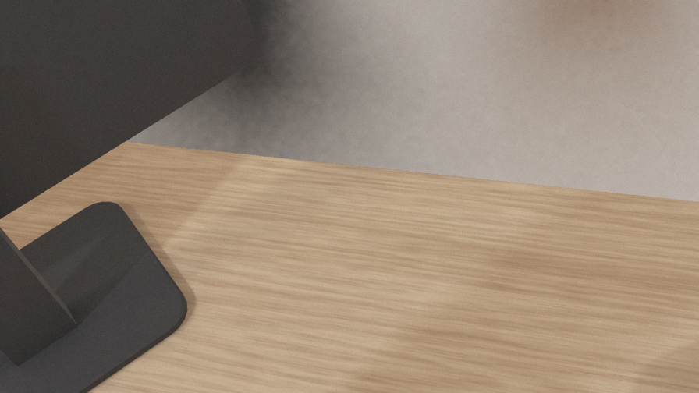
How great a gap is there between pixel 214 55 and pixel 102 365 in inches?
10.01

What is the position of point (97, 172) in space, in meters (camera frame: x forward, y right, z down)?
(0.854, -0.237, -0.022)

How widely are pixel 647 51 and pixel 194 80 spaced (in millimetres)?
1257

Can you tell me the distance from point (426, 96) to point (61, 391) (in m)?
1.19

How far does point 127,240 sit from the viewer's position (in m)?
0.78

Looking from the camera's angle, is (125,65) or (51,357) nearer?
(125,65)

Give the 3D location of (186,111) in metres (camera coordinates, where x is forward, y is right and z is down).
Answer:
(1.892, -0.339, -0.178)

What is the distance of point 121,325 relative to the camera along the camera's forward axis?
2.374 feet

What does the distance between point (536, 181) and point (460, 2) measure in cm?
52.1

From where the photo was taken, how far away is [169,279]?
2.437ft

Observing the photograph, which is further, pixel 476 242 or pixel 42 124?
pixel 476 242

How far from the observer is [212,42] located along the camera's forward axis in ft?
2.23

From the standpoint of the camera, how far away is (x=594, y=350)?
63.7 cm

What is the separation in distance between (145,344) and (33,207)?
0.711 ft

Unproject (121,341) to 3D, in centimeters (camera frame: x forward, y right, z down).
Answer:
(71.4, -17.9, 11.4)

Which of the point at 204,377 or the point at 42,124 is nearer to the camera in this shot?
the point at 42,124

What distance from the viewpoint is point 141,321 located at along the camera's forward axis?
2.368 ft

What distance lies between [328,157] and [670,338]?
44.92 inches

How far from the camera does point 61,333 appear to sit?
28.56 inches

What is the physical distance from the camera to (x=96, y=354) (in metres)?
0.71

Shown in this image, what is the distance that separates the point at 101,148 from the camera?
677mm
